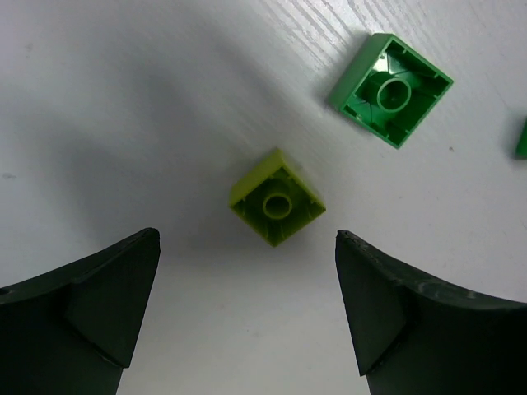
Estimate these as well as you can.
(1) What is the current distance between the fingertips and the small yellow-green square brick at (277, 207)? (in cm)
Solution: The fingertips are 2.0 centimetres from the small yellow-green square brick at (277, 207).
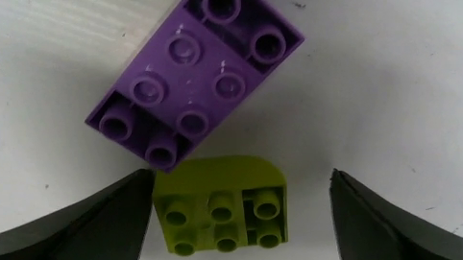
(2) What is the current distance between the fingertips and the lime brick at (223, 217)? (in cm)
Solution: The fingertips are 2.0 centimetres from the lime brick at (223, 217).
